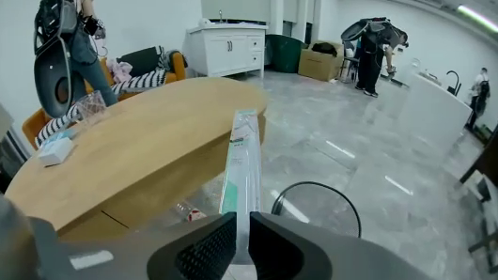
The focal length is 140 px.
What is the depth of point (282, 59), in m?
2.282
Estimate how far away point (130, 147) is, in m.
0.232
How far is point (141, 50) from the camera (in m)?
1.265
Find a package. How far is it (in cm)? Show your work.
Location: (241, 157)
Edges: (224, 184), (260, 189)
Span in the image = sqrt((260 - 224)^2 + (189 - 184)^2) = 36 px
Physical span ≈ 3.5 cm
Distance from the camera = focal length * physical span / span in the image = 140 * 3.5 / 36 = 13.6 cm
